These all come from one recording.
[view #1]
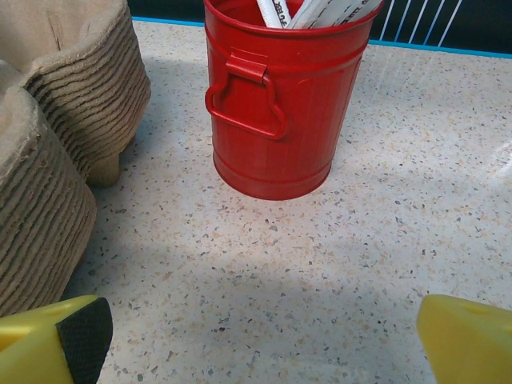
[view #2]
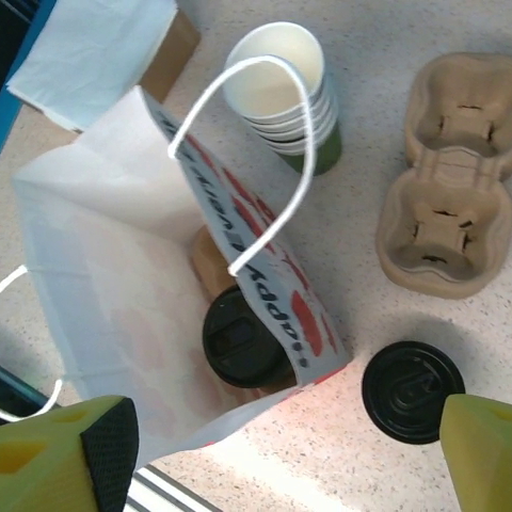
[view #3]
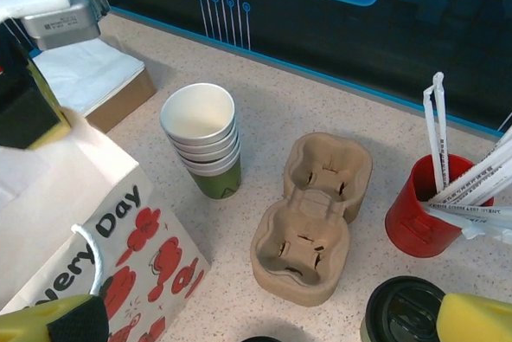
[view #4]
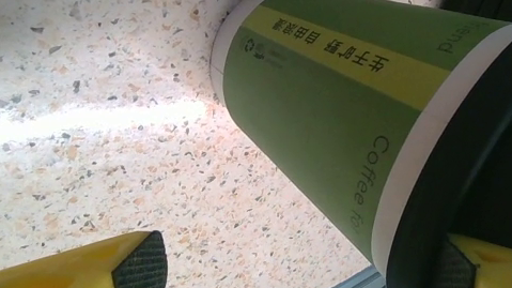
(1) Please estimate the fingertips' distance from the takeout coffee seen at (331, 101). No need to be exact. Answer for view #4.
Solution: about 4 cm
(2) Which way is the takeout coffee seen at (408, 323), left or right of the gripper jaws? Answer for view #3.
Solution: right
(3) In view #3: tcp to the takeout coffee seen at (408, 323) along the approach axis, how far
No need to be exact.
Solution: about 16 cm
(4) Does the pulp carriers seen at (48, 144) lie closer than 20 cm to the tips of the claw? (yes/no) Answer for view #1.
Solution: yes
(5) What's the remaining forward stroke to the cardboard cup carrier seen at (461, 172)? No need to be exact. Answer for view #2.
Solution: about 28 cm
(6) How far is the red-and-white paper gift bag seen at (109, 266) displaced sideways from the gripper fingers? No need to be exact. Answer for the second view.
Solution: left by 14 cm
